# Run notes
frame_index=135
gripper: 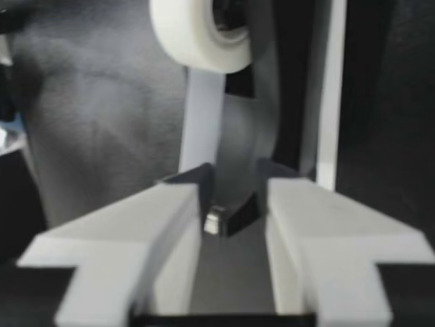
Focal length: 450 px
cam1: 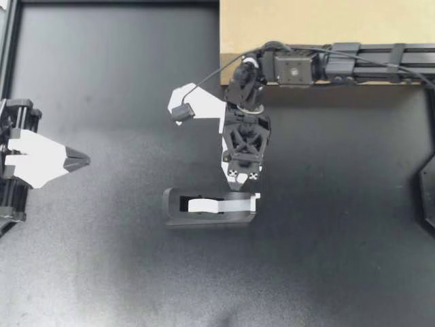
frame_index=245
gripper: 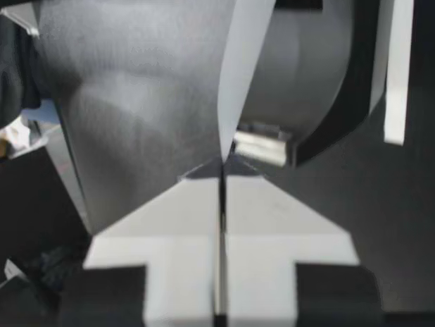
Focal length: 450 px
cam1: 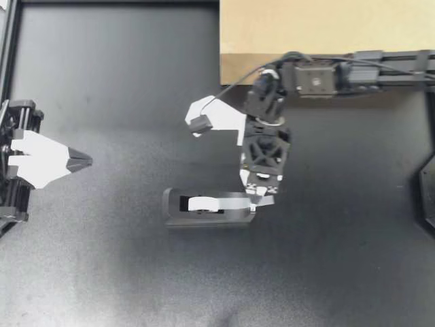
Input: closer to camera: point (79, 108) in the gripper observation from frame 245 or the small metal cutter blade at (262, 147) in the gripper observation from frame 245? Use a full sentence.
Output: The small metal cutter blade at (262, 147) in the gripper observation from frame 245 is the nearer one.
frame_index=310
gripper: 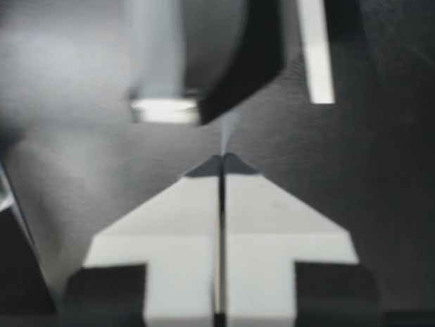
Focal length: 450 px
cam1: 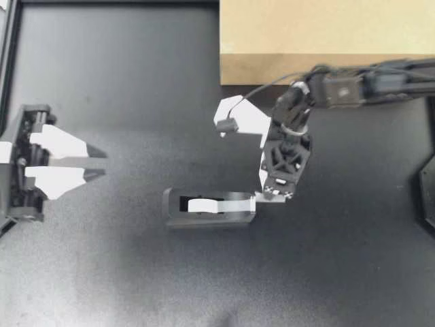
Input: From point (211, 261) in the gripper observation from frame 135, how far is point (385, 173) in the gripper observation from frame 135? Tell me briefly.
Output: I get 15.0 centimetres.
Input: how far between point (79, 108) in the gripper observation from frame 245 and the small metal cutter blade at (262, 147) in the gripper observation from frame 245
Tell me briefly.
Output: That's roughly 26.2 centimetres.
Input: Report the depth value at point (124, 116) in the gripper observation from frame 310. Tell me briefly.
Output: 27.1 centimetres, roughly.
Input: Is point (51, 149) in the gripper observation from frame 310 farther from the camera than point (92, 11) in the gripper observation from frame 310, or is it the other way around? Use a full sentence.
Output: Point (51, 149) in the gripper observation from frame 310 lies farther out.
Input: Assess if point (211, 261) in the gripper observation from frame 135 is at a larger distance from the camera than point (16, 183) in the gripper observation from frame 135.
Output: no
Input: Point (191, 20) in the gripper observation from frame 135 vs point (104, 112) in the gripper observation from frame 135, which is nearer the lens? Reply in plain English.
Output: Point (191, 20) in the gripper observation from frame 135, by the look of it.
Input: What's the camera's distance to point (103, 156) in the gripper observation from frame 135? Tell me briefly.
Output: 35.4 centimetres or so.
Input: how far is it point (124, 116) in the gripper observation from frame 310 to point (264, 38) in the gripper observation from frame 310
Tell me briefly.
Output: Close to 14.1 centimetres.
